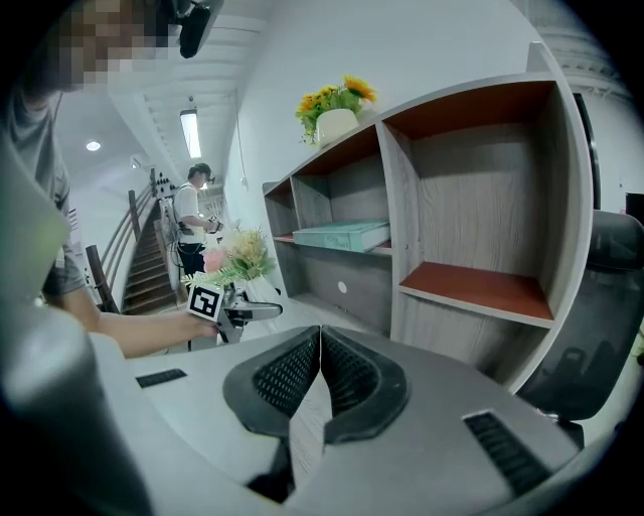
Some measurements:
What's the z-distance of the point at (389, 138) from the camera? Roughly is fine.
The depth is 18 centimeters.
Depth of the flowers seen at (236, 257) from the viewer? Roughly is fine.
About 26 centimeters.
Does the point at (336, 352) appear deeper in the image than the point at (256, 252)? Reply YES or NO.
NO
